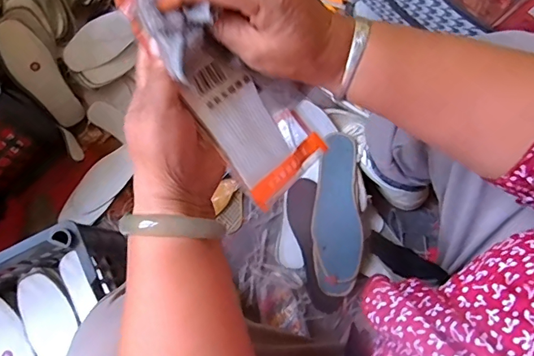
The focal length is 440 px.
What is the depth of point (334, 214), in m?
0.756
